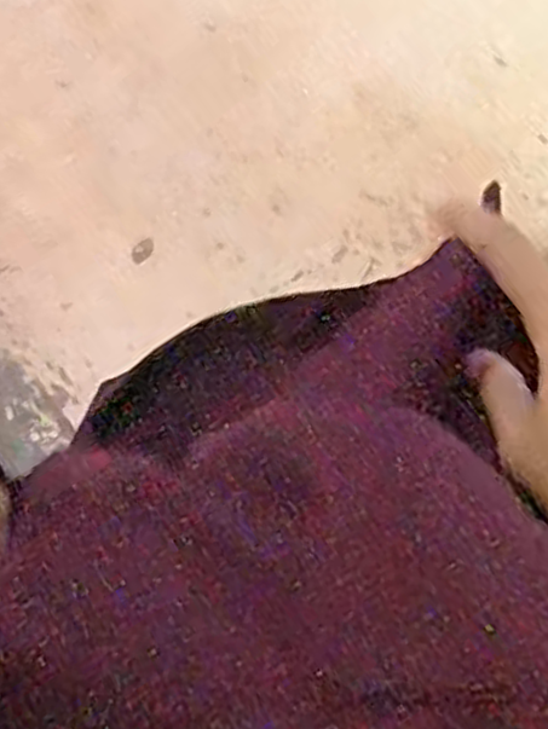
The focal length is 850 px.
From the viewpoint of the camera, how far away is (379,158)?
0.381 m

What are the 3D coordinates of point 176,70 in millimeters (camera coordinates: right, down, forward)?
(-46, -141, 389)

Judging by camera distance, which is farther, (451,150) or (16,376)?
(451,150)

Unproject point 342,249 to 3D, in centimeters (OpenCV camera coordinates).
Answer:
(3.0, -5.1, 37.1)

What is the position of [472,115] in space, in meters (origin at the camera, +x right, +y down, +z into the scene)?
(0.092, -0.116, 0.391)

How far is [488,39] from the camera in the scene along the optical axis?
40.7 centimetres

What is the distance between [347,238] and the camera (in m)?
0.372

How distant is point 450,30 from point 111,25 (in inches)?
6.65

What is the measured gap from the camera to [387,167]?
38.1cm

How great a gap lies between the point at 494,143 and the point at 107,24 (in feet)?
0.649

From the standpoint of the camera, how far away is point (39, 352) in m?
0.352

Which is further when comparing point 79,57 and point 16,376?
point 79,57

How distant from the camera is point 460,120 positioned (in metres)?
0.389

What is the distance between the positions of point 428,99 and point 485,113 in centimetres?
2.6

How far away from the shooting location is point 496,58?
1.328 feet

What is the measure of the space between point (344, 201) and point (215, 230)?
5.8cm

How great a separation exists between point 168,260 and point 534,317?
154mm

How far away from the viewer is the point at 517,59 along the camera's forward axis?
407mm

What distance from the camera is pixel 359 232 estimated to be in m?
0.374

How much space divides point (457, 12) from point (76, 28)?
19.2 cm
